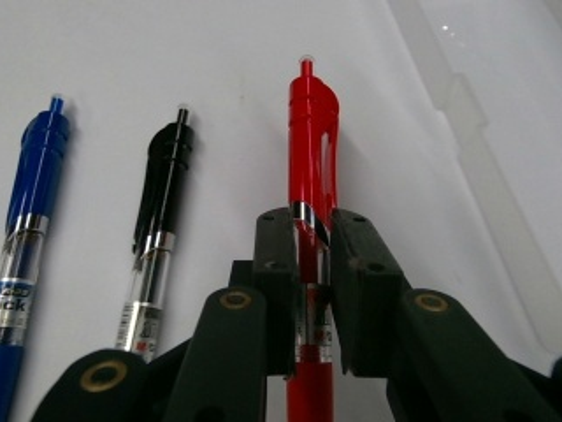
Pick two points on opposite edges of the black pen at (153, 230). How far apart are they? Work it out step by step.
Physical span: about 1.3 cm
Endpoints: (136, 228), (174, 234)
Span in pixels = sqrt((174 - 136)^2 + (234 - 228)^2) = 38 px
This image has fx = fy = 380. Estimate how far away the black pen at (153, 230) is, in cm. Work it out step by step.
Depth = focal length * physical span / span in pixels = 380 * 1.3 / 38 = 13.0 cm
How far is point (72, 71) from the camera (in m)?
0.17
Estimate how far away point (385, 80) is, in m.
0.16
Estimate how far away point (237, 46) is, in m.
0.17
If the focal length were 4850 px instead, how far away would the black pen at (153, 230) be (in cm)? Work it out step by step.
Depth = focal length * physical span / span in pixels = 4850 * 1.3 / 38 = 165.9 cm
